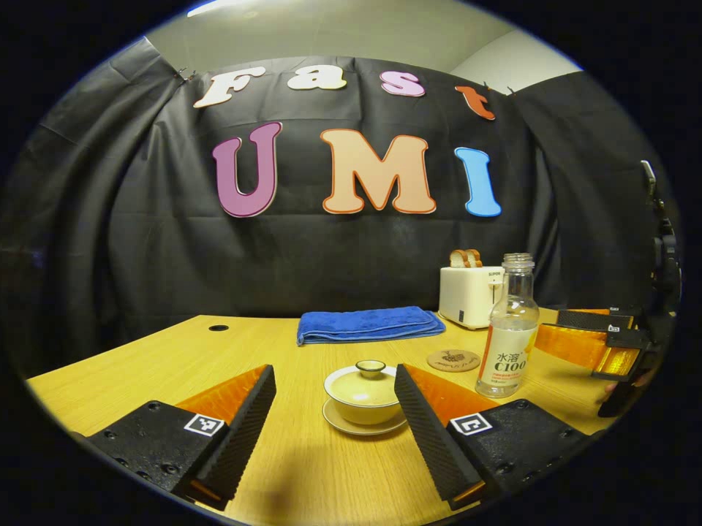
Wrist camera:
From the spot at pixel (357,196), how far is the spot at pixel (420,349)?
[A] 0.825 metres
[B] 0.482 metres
B
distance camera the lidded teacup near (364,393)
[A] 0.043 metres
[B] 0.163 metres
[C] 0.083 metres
B
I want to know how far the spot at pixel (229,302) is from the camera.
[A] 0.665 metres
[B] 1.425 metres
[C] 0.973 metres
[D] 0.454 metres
A
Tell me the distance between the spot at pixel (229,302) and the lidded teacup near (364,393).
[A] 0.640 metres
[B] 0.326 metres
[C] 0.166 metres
A
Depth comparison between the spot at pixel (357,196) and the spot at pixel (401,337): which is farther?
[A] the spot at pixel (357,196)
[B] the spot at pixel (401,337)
A
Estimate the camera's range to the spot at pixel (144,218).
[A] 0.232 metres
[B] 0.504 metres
B
